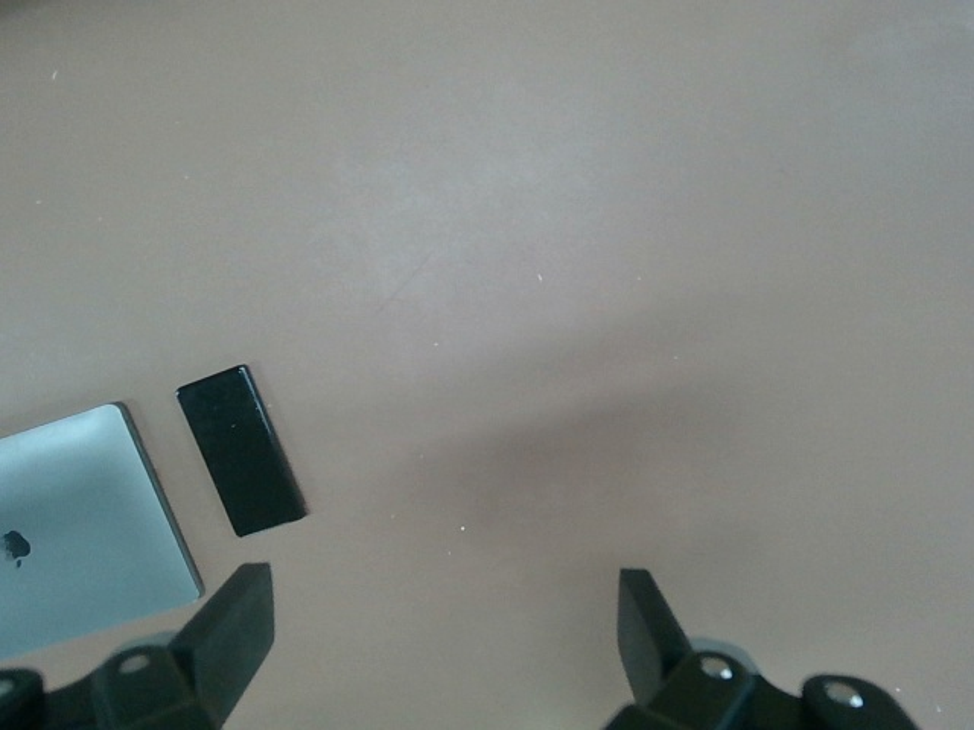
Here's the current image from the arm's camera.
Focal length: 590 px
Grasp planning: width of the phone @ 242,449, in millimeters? 76 mm
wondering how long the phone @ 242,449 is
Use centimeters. 15.8 cm
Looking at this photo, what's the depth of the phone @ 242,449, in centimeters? 56.4 cm
